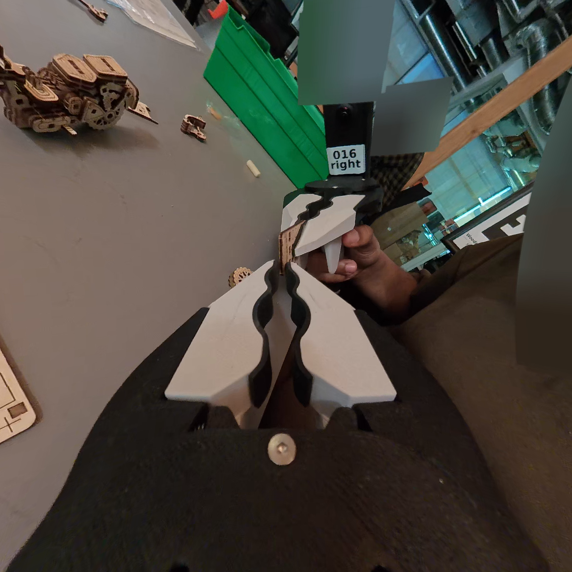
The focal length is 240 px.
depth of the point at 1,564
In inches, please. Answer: 3.0 in
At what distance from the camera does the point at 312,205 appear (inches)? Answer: 8.3 in
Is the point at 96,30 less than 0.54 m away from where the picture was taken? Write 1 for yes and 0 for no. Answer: 1
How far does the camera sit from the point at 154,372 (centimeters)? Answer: 7.0 cm
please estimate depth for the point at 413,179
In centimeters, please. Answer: 240.5 cm
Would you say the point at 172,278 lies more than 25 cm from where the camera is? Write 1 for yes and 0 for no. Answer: 0
